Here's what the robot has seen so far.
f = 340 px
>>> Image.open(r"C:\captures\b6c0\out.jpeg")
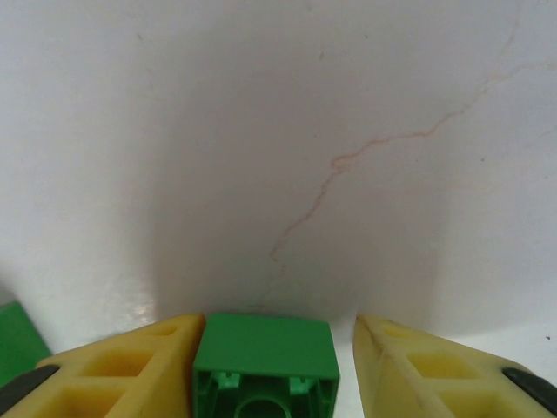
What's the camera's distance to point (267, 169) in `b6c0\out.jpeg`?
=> Approx. 8.0 cm
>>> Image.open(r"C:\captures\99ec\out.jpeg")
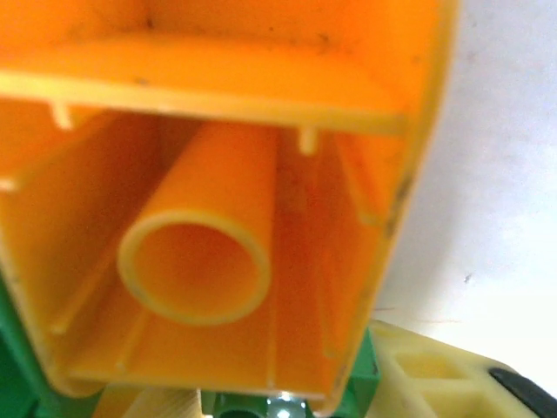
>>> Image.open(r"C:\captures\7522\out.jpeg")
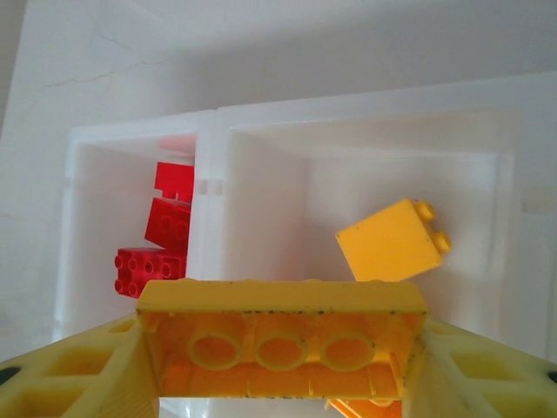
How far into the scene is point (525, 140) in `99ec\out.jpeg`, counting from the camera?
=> Approx. 6.3 cm
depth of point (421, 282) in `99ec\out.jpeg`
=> Approx. 8.2 cm
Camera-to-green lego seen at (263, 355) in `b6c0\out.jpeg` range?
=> Approx. 7.6 cm
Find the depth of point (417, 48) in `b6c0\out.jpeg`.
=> Approx. 7.1 cm
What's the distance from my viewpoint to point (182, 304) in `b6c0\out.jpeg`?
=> Approx. 9.2 cm
